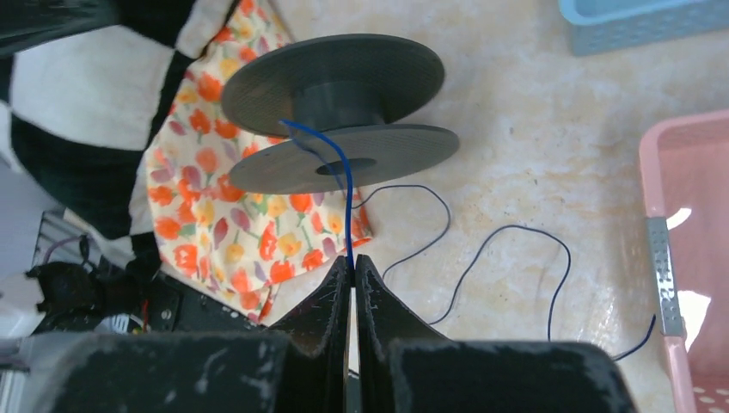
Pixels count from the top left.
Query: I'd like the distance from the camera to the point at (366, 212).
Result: 43 centimeters from the camera.
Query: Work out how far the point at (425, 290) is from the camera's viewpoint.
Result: The point at (425, 290) sits about 40 centimeters away.
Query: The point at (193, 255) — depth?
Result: 52 centimeters from the camera.
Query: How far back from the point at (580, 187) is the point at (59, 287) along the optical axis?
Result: The point at (59, 287) sits 12 centimeters further back.
